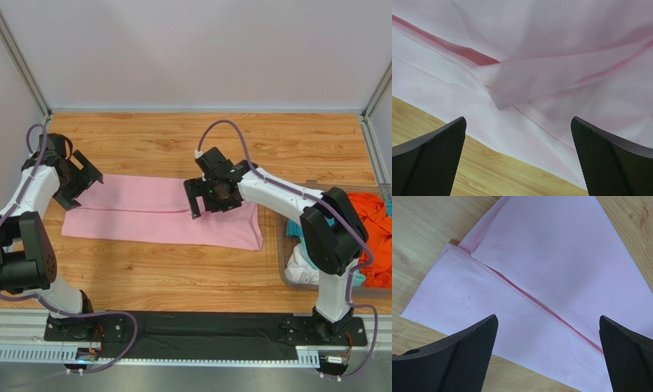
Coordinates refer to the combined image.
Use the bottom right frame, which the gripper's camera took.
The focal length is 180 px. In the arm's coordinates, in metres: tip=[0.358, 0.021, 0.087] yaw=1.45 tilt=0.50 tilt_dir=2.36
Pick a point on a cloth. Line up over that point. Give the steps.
Cloth: pixel (556, 257)
Where the gripper would land: (528, 283)
Error right in the image ≈ 0.036 m
Error up in the image ≈ 0.029 m
Image right, in the arm's axes = (cos(yaw), sin(yaw)) = (cos(1.45), sin(1.45)) = (0.121, 0.993)
Image up, in the arm's axes = (-sin(yaw), cos(yaw)) = (-0.993, 0.121)
Move = error right × image right + error up × image up = 0.036 × (0.121, 0.993) + 0.029 × (-0.993, 0.121) = (-0.024, 0.039) m
New position = tip + move = (0.358, 0.021) + (-0.024, 0.039) = (0.334, 0.060) m
Distance to move = √((-0.024)² + 0.039²) = 0.046 m
Lined up to begin with (within 0.02 m)? 0.046 ≥ 0.02, so no
